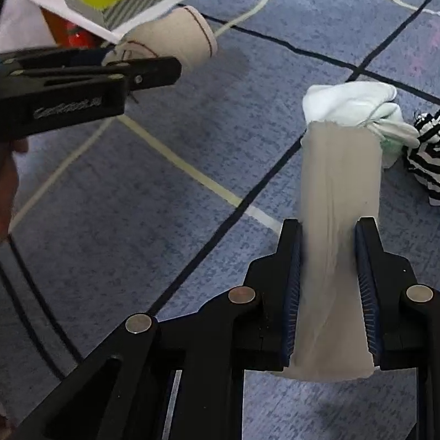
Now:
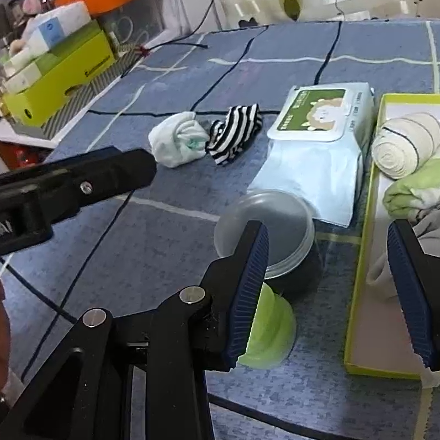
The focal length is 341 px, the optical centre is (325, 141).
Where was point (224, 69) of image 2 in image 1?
[403, 13]
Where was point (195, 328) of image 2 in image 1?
on the gripper
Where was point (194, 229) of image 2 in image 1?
hidden
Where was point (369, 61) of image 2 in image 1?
out of view
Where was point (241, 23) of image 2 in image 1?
out of view
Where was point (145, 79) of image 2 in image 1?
out of view
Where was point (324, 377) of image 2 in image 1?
out of view
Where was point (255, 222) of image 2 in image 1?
moved
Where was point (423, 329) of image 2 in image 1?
on the gripper
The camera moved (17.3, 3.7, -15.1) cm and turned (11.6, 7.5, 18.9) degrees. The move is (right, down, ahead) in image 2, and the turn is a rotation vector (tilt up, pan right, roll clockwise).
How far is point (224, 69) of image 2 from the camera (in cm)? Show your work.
In image 1: (403, 13)
Lens distortion: too large to triangulate
Depth by eye ~ 55.8 cm
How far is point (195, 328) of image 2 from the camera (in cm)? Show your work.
In image 1: it moves with the camera, so can't triangulate
Depth by eye ~ 6.7 cm
